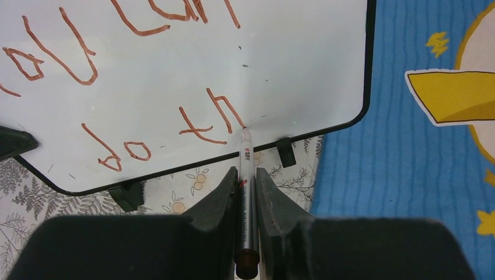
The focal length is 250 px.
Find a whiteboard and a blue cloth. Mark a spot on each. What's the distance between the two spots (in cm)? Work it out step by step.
Whiteboard: at (121, 60), depth ≈ 16.8 cm
Blue cloth: at (403, 166), depth ≈ 22.5 cm
Gap across the image ≈ 23.7 cm
Depth gap = 22.5 - 16.8 = 5.7 cm
Total distance = √(gap across the image² + depth gap²) = √(23.7² + 5.7²) = 24.4 cm
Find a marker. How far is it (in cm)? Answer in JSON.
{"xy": [246, 248], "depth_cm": 9.1}
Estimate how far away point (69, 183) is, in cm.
23.7
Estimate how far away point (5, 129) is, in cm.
19.1
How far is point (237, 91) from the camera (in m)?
0.188
